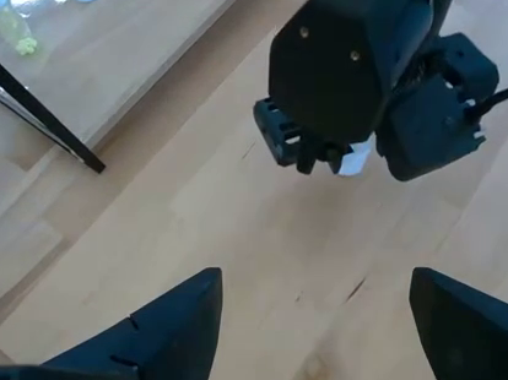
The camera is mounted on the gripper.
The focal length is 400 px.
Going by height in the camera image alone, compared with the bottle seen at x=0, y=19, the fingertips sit lower.
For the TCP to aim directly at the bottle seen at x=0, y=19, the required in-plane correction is 26.0 cm to the left and 10.5 cm up.
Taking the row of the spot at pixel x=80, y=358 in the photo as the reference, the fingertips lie above it.
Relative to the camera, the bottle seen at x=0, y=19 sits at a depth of 35.1 cm.
